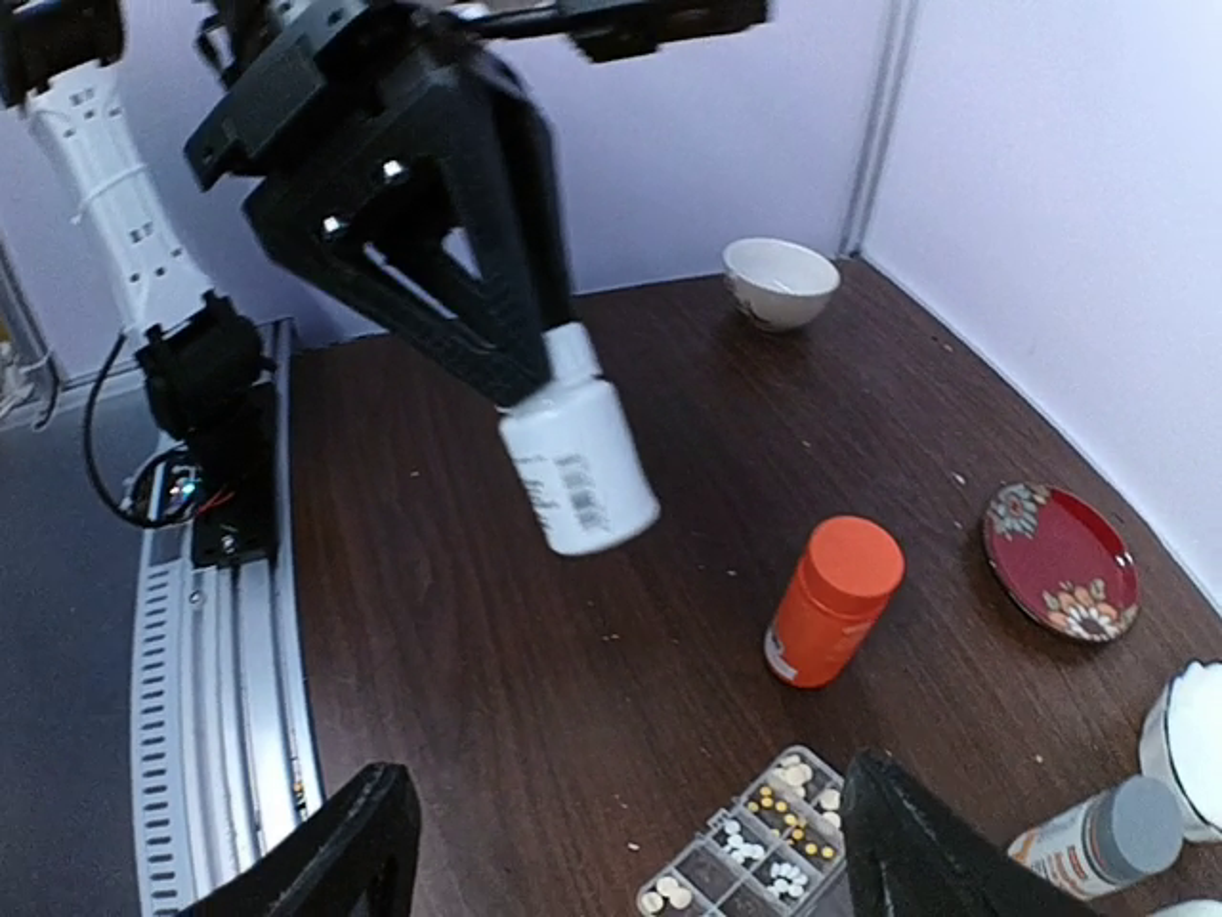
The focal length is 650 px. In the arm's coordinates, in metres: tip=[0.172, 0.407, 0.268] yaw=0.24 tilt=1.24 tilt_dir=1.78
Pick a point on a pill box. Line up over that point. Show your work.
Pill box: at (766, 858)
Where the gripper would land: below the picture
Offset right in the picture ≈ 0.090 m
Offset up in the picture ≈ 0.040 m
Picture right, in the arm's axes = (cos(yaw), sin(yaw)) = (cos(0.24), sin(0.24)) = (0.971, 0.238)
Picture up, in the arm's axes = (-sin(yaw), cos(yaw)) = (-0.238, 0.971)
Move = offset right × picture right + offset up × picture up = 0.090 × (0.971, 0.238) + 0.040 × (-0.238, 0.971) = (0.078, 0.060) m
New position = tip + move = (0.172, 0.407) + (0.078, 0.060) = (0.250, 0.467) m
Distance to move = √(0.078² + 0.060²) = 0.098 m
Lined up already (within 0.02 m)? 0.098 ≥ 0.02, so no
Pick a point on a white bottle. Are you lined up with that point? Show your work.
White bottle: at (566, 438)
Where the gripper would land: below the picture
Offset right in the picture ≈ -0.014 m
Offset up in the picture ≈ 0.090 m
Picture right, in the arm's axes = (cos(yaw), sin(yaw)) = (cos(0.24), sin(0.24)) = (0.971, 0.238)
Picture up, in the arm's axes = (-sin(yaw), cos(yaw)) = (-0.238, 0.971)
Move = offset right × picture right + offset up × picture up = -0.014 × (0.971, 0.238) + 0.090 × (-0.238, 0.971) = (-0.035, 0.084) m
New position = tip + move = (0.172, 0.407) + (-0.035, 0.084) = (0.137, 0.491) m
Distance to move = √((-0.035)² + 0.084²) = 0.091 m
Lined up (within 0.02 m)? 0.091 ≥ 0.02, so no
